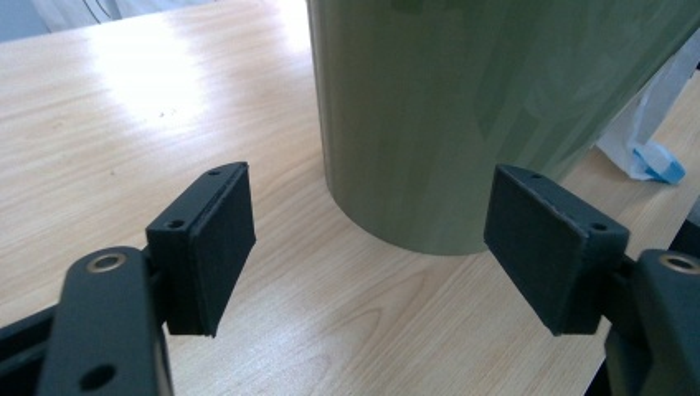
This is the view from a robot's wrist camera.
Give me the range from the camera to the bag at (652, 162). About 11 in
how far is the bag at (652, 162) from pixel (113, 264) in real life About 15 in
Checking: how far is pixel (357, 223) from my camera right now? About 10 in
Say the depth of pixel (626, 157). About 11 in
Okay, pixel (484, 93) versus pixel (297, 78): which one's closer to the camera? Pixel (484, 93)
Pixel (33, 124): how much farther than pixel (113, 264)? About 9 in
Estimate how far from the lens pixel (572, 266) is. About 3 in
